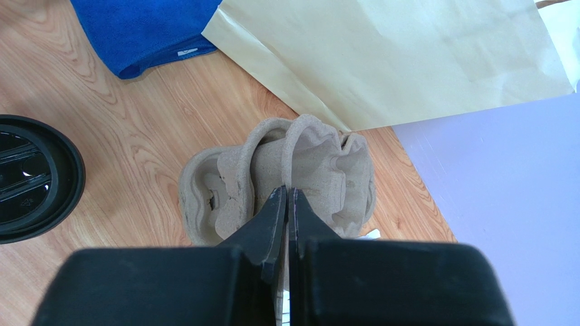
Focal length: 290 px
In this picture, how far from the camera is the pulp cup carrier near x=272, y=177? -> around 0.161 meters
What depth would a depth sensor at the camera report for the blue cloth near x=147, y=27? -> around 0.304 meters
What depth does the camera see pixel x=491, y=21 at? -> around 0.182 meters
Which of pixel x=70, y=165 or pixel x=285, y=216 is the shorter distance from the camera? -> pixel x=285, y=216
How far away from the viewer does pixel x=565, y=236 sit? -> around 0.375 meters
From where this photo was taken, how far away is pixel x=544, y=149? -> around 0.334 meters
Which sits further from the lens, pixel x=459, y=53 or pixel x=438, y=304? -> pixel x=459, y=53
